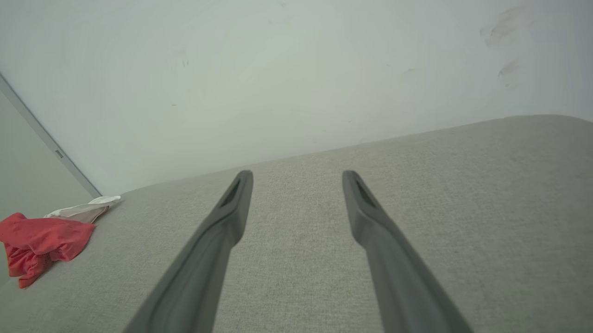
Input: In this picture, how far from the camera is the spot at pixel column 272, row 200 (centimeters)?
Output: 35.3 centimeters
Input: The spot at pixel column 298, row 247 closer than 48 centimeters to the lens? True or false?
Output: true
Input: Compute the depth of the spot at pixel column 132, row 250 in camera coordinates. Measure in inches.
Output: 13.9 inches
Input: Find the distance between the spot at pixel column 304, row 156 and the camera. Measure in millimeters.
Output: 473 millimeters
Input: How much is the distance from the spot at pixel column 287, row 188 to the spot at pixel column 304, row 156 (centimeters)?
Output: 12.2 centimeters
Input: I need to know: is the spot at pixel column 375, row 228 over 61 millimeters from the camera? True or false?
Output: true
